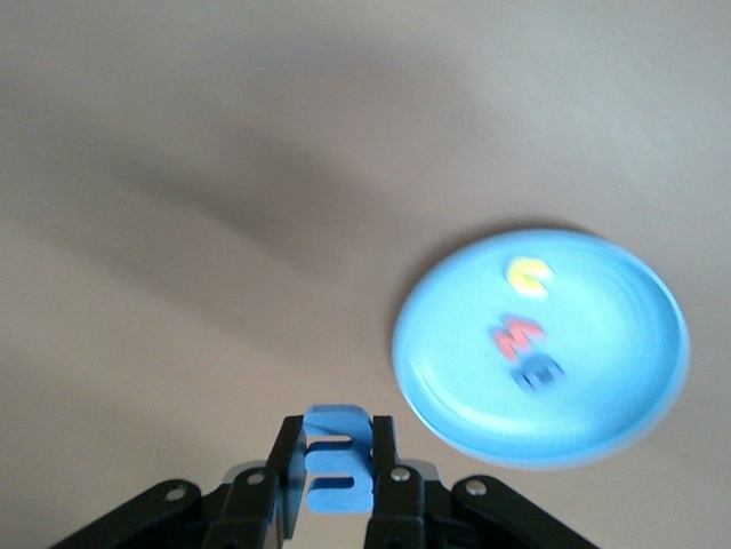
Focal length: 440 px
- Locate the yellow letter and estimate the distance from the camera (centimetres).
- (528, 276), 30.6 cm
- Of the surface at (173, 54) and the surface at (691, 522), which sits deeper in the scene? Answer in a sentence.
- Comparing how far the surface at (173, 54) and the surface at (691, 522) are from the camera, the farther is the surface at (691, 522).
- From the camera's viewpoint, is the light blue letter at (339, 482) closer in than the surface at (434, 370)? Answer yes or no.
- yes
- What distance is the surface at (50, 243) from the camera at? Answer in a sentence.
- Looking through the camera, the surface at (50, 243) is about 36.6 cm away.
- Give the depth of the blue plate at (617, 332) relative to the camera. Answer in a sentence.
- From the lens, the blue plate at (617, 332) is about 31.5 cm away.
